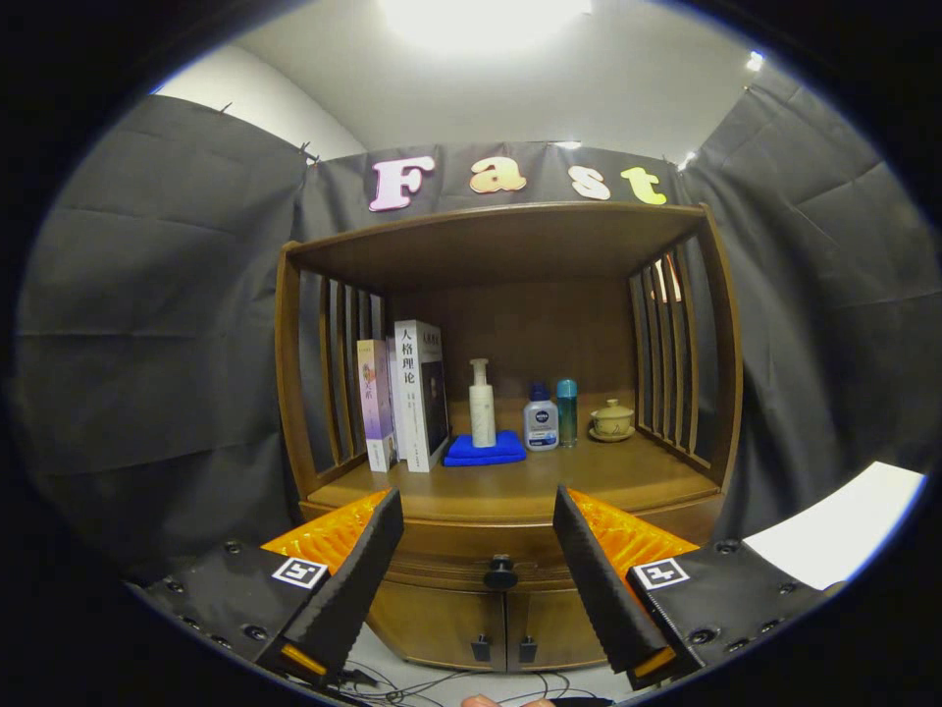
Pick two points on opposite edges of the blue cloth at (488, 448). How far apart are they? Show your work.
Actual size ≈ 12.7 cm
Opposite edges: (447, 453), (522, 444)
Apparent size = sqrt((522 - 447)^2 + (453 - 444)^2) = 76 px
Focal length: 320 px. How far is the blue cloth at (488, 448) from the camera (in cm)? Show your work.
Distance = focal length * actual size / apparent size = 320 * 12.7 / 76 = 53.5 cm
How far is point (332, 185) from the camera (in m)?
1.060
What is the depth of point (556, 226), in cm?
35.3
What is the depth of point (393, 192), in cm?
104.7
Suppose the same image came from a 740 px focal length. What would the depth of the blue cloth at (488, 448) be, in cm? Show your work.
Distance = focal length * actual size / apparent size = 740 * 12.7 / 76 = 123.7 cm
